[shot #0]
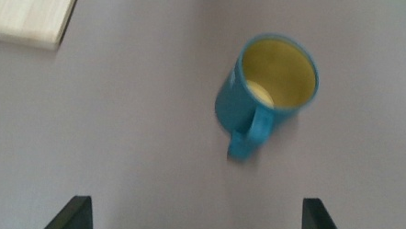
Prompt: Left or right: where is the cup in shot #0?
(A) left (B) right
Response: B

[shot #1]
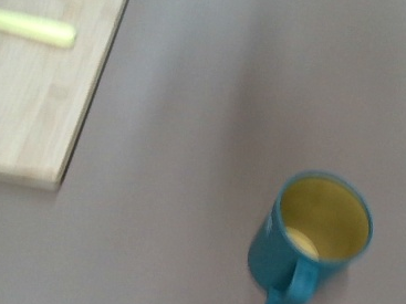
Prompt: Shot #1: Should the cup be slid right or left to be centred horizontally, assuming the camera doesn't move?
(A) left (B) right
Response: A

